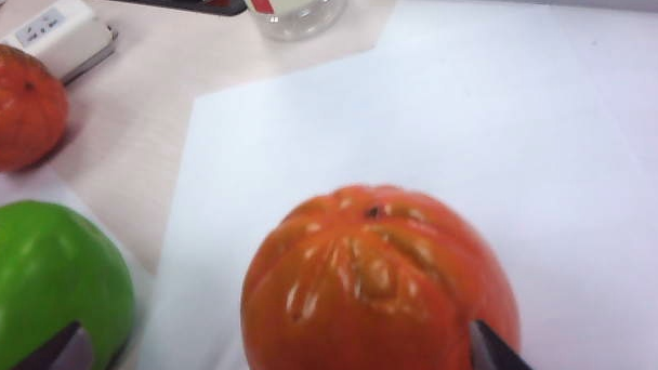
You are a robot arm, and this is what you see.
Prompt: If I poke the white power strip on its left side, will it slide toward the centre of the photo? Format: JSON
Response: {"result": "yes"}

Prompt: When listing objects in order starting from the image's right edge, does the white power strip come after or before the gripper? Format: JSON
Response: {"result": "after"}

